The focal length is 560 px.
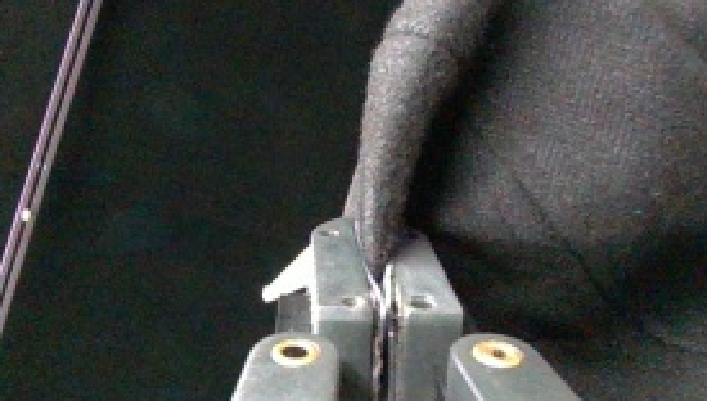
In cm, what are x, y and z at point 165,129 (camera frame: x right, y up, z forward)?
(-42.1, 15.7, 123.0)

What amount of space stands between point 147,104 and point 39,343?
0.589m

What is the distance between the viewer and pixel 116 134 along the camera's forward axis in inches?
46.78

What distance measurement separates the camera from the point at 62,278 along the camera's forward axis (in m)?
1.189

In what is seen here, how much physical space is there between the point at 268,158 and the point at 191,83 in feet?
0.809

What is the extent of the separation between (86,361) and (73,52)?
2.262 feet

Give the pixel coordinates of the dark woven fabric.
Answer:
(620, 114)

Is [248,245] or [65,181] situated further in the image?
[248,245]

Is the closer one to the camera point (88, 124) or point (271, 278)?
point (88, 124)

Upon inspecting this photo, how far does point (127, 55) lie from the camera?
1171mm

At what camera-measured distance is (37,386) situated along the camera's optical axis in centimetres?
120.7

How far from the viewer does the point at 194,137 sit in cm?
126.1

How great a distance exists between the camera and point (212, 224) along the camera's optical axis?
4.304 feet

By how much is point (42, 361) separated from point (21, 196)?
0.387 metres

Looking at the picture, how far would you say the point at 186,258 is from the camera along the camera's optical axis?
130.0 cm

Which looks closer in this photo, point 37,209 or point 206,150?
point 37,209

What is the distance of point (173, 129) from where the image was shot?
1.238 m

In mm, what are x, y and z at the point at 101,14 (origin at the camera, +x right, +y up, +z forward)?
(-521, 385, 1136)
